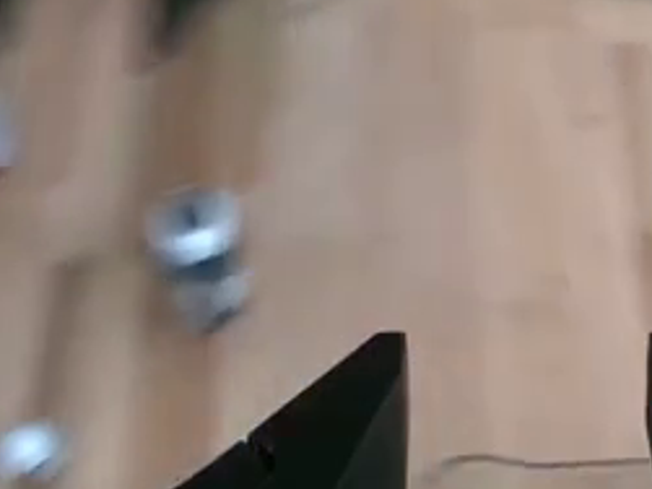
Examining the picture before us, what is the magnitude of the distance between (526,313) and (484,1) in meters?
0.214

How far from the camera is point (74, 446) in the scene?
409 mm

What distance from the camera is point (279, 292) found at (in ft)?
1.457

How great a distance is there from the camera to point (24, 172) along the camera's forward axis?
1.526 feet

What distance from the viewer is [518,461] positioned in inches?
16.23

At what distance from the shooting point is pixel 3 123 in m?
0.477

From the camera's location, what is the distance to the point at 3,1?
12.14 inches

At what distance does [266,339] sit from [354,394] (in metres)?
0.350

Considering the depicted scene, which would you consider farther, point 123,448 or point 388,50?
point 388,50

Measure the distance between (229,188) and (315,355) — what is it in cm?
10.4

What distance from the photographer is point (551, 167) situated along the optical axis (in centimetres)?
48.4

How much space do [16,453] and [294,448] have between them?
325mm

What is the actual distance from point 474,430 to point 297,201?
15.4cm

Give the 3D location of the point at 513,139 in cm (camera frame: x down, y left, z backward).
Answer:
(-6.3, -11.2, -49.0)

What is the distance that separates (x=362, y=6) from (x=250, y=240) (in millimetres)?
173

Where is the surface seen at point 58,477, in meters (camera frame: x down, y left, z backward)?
(0.104, 0.117, -0.402)

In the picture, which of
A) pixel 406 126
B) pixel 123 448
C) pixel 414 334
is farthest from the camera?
pixel 406 126

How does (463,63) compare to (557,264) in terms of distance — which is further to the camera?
(463,63)

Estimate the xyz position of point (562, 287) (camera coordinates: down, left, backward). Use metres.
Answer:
(0.024, -0.131, -0.453)

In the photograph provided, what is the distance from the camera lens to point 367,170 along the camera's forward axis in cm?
47.7

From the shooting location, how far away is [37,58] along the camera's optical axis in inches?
19.51

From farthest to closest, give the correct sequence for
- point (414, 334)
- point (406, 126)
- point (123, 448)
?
point (406, 126) > point (414, 334) > point (123, 448)

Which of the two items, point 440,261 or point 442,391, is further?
point 440,261
